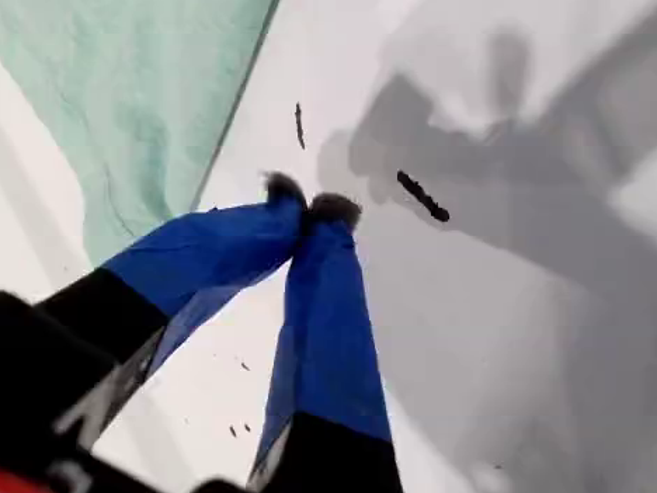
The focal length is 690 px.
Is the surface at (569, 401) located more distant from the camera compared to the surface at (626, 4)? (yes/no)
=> Yes.
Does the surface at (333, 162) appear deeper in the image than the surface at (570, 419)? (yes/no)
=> Yes.
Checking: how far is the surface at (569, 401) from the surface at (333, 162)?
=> 82 millimetres.
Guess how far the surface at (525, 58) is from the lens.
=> 141 millimetres.
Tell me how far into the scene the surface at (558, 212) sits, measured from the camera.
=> 144 millimetres.
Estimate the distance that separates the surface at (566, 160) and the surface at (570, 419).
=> 57 millimetres.
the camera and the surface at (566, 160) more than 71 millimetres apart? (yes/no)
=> Yes.
